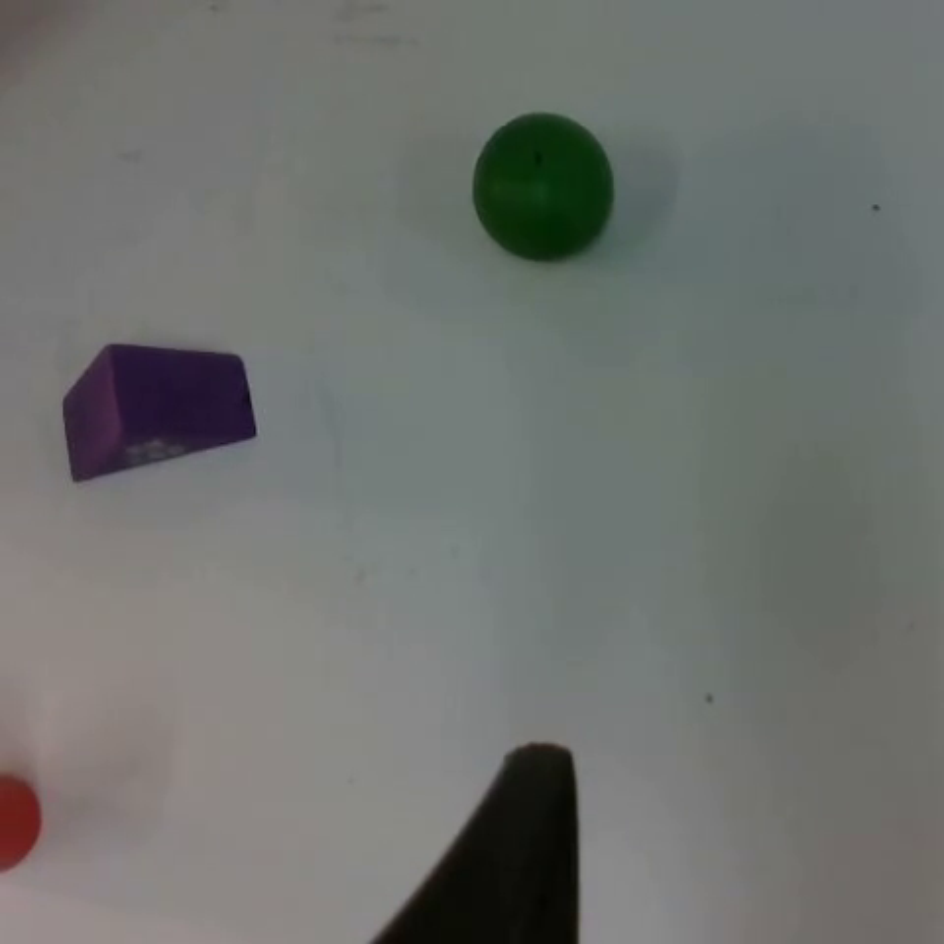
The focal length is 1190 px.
Operator: With the gripper opened to 1 cm, will the triangular block fit between the fingers? Reply YES or NO.
Robot: NO
Operator: will need to grip the green ball, how wide is it
Robot: approx. 4.3 cm
Operator: Estimate the actual length of the triangular block.
Robot: approx. 5.8 cm
Operator: Say the depth of the green ball.
Robot: approx. 35.9 cm
Operator: What is the distance between the camera and the triangular block?
Robot: approx. 36.1 cm
